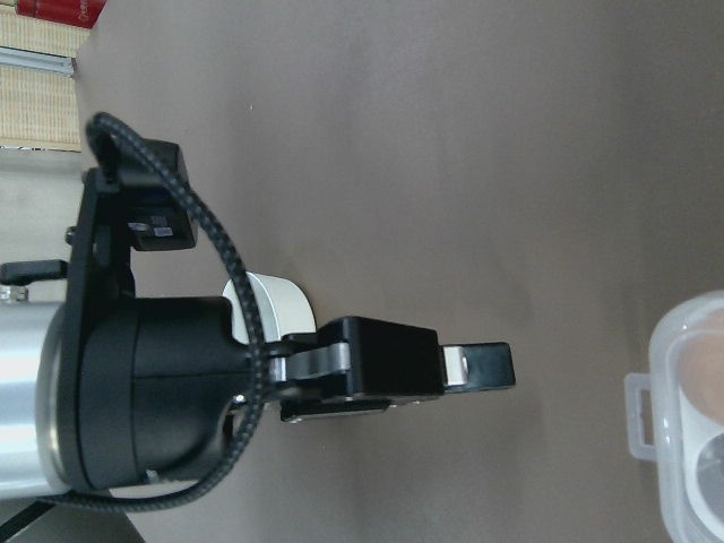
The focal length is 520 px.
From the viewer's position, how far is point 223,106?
59.0 centimetres

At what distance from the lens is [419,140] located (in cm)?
35.6

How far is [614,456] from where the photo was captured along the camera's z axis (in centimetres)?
26.4

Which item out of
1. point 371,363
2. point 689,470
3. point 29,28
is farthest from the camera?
point 29,28

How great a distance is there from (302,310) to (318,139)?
0.149 meters

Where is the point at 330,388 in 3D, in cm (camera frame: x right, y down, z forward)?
(-1.1, 4.0, 17.4)

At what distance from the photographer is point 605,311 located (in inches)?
10.35

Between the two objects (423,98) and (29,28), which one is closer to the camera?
(423,98)

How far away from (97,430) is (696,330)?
0.206 meters

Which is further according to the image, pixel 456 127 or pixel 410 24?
pixel 410 24

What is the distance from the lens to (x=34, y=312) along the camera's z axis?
18.5 cm

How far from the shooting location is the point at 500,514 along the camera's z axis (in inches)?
12.66

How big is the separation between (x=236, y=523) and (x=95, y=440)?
528 millimetres

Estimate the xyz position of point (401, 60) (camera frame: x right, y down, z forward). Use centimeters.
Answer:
(2.6, -14.6, 36.5)

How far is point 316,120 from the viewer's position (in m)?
0.450

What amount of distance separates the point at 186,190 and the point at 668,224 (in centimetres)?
20.8

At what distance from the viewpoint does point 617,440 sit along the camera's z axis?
26.2cm

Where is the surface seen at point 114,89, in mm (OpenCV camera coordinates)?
(-445, -322, 935)

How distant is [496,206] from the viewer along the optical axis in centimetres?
31.1

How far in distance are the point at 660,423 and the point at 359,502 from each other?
0.299 metres

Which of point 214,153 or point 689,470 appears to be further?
point 214,153

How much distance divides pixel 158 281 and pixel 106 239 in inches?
25.11

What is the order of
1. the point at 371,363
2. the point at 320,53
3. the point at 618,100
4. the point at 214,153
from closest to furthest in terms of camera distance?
the point at 371,363 → the point at 618,100 → the point at 320,53 → the point at 214,153
